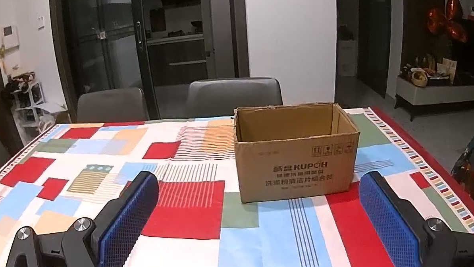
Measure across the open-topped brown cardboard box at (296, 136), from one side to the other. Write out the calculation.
True size ≈ 20.6 cm
Opposite edges: (294, 104), (301, 198)
Size in the image = √((301 - 294)² + (198 - 104)²) = 94 px
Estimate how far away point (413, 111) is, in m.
2.259
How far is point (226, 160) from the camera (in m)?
0.617
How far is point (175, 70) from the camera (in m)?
3.507
